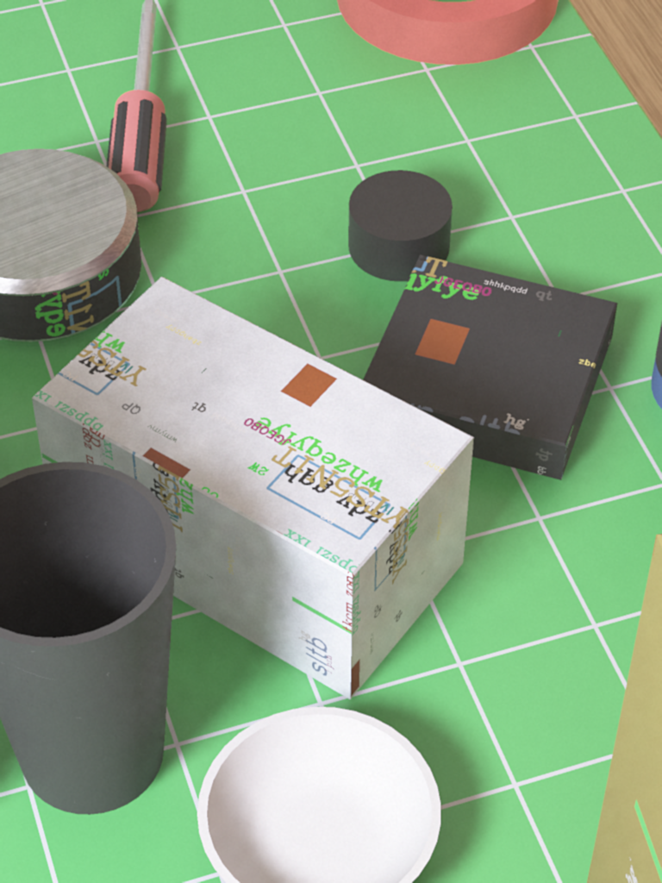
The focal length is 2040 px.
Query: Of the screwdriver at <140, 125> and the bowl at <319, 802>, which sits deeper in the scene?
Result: The screwdriver.
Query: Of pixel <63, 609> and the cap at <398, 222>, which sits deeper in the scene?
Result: The cap at <398, 222>.
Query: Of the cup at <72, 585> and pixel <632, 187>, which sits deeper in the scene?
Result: Pixel <632, 187>.
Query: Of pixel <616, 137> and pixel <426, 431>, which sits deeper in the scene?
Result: Pixel <616, 137>.
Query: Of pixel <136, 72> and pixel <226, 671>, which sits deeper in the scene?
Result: Pixel <136, 72>.
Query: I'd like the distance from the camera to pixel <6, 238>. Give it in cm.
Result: About 81.1 centimeters.
